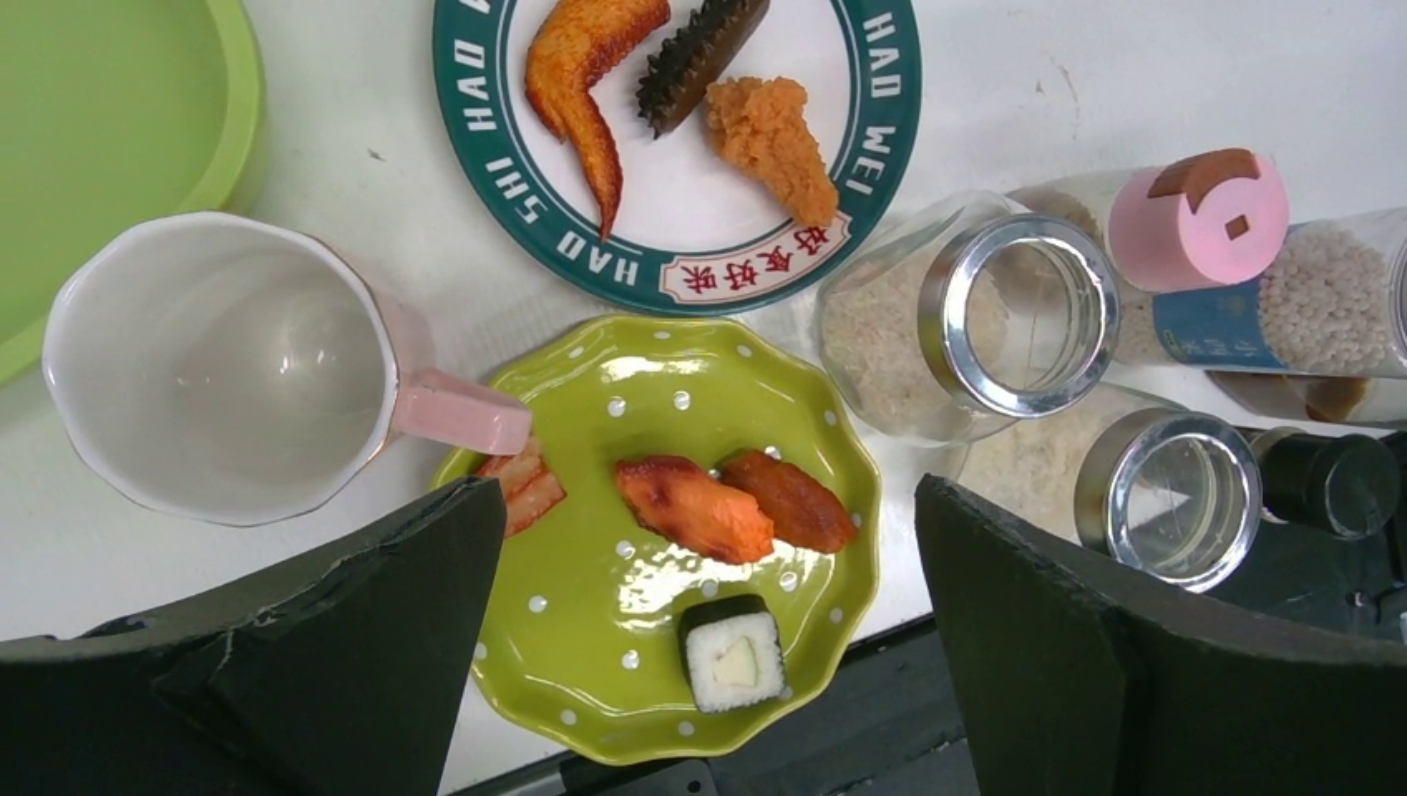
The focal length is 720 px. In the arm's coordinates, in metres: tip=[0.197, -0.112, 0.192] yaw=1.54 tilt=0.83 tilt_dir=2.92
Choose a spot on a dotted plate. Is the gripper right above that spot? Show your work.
Dotted plate: at (664, 548)
Spot straight below the gripper: (630, 423)
Error right in the image ≈ 0.015 m
Error up in the image ≈ -0.056 m
Image right, in the arm's axes = (cos(yaw), sin(yaw)) = (cos(1.54), sin(1.54)) = (0.031, 1.000)
Image up, in the arm's axes = (-sin(yaw), cos(yaw)) = (-1.000, 0.031)
Move = error right × image right + error up × image up = 0.015 × (0.031, 1.000) + (-0.056) × (-1.000, 0.031) = (0.056, 0.013) m
New position = tip + move = (0.197, -0.112) + (0.056, 0.013) = (0.253, -0.099) m
Length of the move = √(0.056² + 0.013²) = 0.057 m
Lined up (within 0.02 m)? 0.057 ≥ 0.02, so no
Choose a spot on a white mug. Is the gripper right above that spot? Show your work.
White mug: at (216, 365)
Spot straight below the gripper: (630, 423)
Error right in the image ≈ -0.146 m
Error up in the image ≈ 0.025 m
Image right, in the arm's axes = (cos(yaw), sin(yaw)) = (cos(1.54), sin(1.54)) = (0.031, 1.000)
Image up, in the arm's axes = (-sin(yaw), cos(yaw)) = (-1.000, 0.031)
Move = error right × image right + error up × image up = -0.146 × (0.031, 1.000) + 0.025 × (-1.000, 0.031) = (-0.030, -0.145) m
New position = tip + move = (0.197, -0.112) + (-0.030, -0.145) = (0.167, -0.257) m
Length of the move = √((-0.030)² + (-0.145)²) = 0.148 m
Lined up (within 0.02 m)? 0.148 ≥ 0.02, so no
